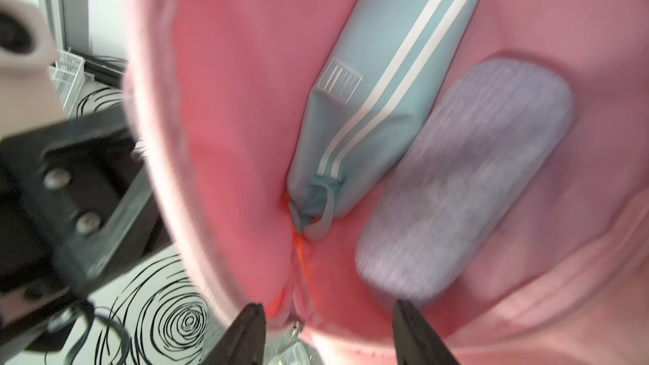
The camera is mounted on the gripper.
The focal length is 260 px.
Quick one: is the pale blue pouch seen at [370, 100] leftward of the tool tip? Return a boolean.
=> false
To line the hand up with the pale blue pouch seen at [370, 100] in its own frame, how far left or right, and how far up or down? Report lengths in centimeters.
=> right by 3.3 cm / up by 4.3 cm
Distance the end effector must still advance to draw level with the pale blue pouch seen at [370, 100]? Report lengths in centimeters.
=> 12.3 cm
